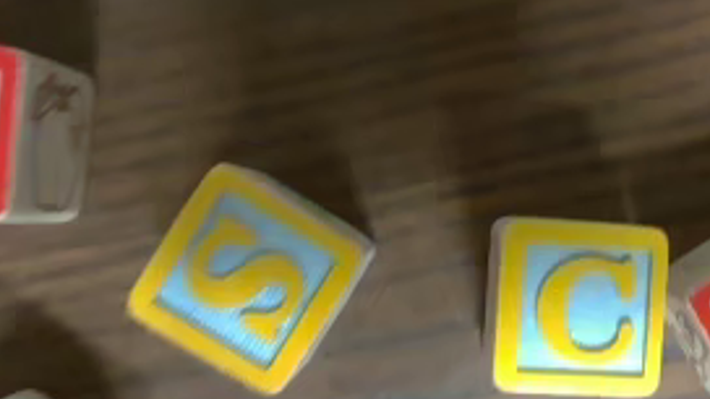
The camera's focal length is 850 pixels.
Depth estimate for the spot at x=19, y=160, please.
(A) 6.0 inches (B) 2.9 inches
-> (A)
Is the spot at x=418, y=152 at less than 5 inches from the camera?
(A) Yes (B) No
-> (B)
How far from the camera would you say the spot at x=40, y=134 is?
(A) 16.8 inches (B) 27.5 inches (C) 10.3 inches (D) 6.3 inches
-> (D)
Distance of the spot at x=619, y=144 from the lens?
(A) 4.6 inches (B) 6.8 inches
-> (B)
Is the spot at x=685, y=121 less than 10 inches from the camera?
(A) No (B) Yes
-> (B)
